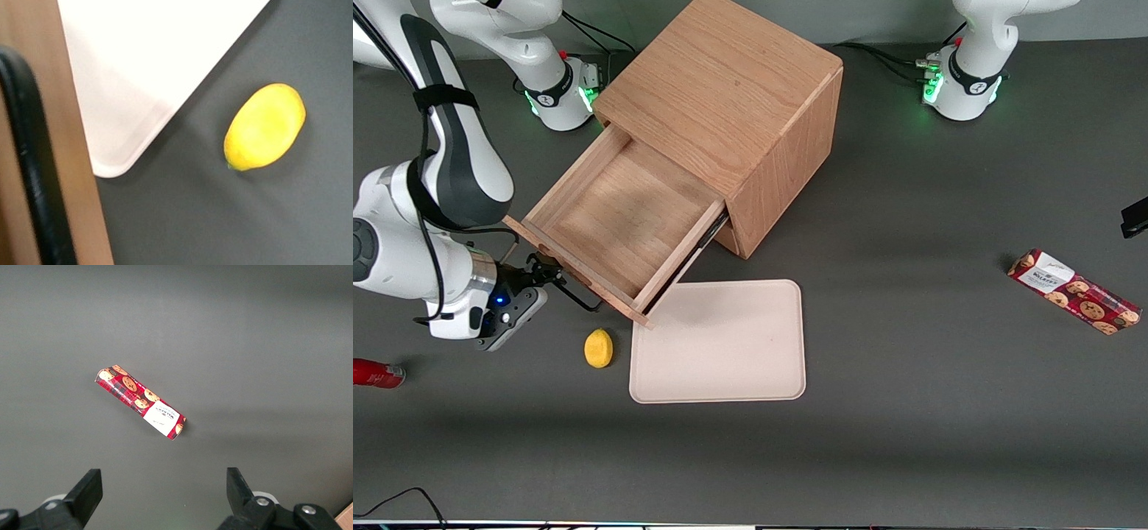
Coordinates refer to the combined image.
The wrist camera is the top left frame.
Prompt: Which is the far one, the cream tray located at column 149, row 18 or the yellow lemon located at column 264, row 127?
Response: The cream tray, I'd say.

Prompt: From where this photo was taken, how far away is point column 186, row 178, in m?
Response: Maybe 0.392 m.

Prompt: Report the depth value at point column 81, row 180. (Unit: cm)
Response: Estimated at 20.8 cm.

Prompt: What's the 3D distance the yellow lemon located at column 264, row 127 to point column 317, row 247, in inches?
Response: I get 5.3 in.

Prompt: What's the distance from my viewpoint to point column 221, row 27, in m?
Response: It's about 0.374 m away.

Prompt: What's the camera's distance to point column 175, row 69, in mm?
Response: I'd say 387 mm.

